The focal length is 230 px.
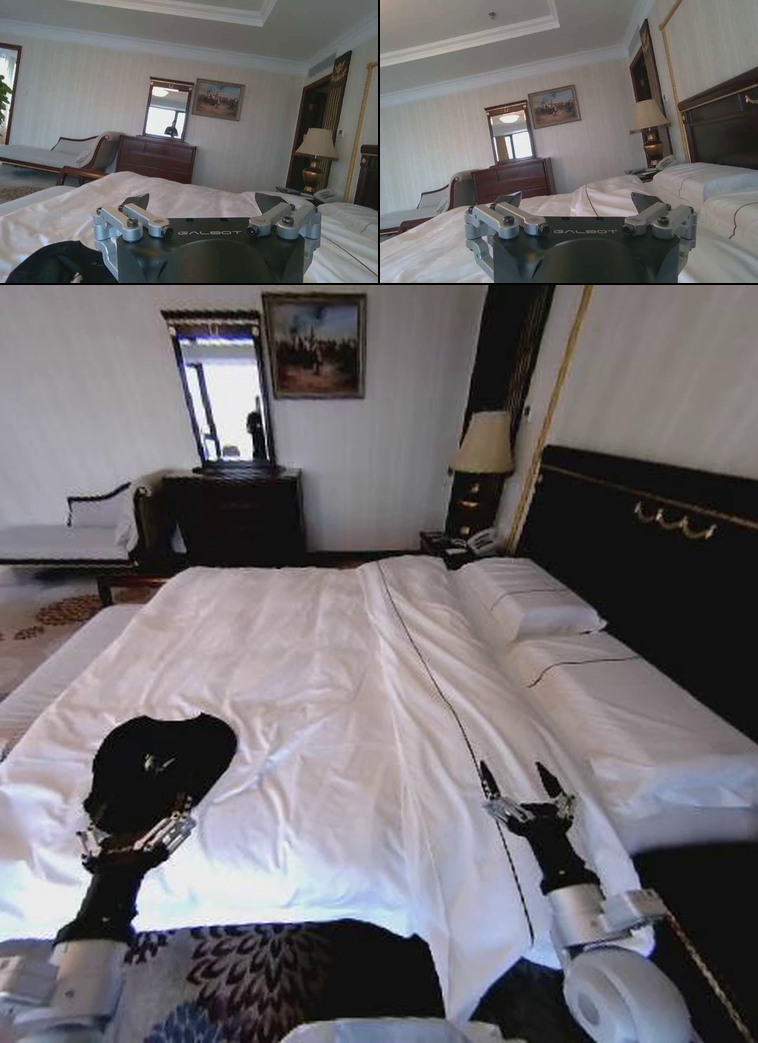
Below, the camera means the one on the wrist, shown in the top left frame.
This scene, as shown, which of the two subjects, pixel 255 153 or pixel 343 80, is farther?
pixel 255 153

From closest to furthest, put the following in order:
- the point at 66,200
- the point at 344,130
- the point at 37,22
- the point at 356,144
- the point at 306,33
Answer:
the point at 66,200
the point at 356,144
the point at 344,130
the point at 306,33
the point at 37,22

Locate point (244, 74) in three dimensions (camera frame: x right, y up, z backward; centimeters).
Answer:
(87.5, 110.5, -367.6)

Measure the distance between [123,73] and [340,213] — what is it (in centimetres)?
342.9

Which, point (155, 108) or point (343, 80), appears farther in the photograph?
point (155, 108)

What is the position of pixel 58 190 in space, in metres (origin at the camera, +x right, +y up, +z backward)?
(-0.973, -0.345, -1.717)

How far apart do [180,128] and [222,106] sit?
759 mm

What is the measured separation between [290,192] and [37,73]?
4.142 m

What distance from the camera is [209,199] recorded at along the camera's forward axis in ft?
4.973

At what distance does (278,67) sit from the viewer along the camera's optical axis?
3.649m

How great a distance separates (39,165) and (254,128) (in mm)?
3187

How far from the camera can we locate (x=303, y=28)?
8.714 ft

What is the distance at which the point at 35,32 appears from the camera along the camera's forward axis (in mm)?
3774

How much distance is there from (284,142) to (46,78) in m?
3.994

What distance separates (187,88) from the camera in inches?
144.92

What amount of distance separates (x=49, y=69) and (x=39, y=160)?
5.233ft

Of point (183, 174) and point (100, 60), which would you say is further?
point (100, 60)

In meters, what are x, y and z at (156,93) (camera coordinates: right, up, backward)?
(-0.520, 0.802, -3.711)

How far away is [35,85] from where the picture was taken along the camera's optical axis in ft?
12.483

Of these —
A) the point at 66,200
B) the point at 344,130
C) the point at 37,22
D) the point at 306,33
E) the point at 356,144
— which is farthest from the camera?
the point at 37,22

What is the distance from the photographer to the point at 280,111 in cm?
366.8

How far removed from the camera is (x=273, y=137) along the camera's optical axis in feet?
12.086

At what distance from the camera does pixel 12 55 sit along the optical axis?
3826 mm
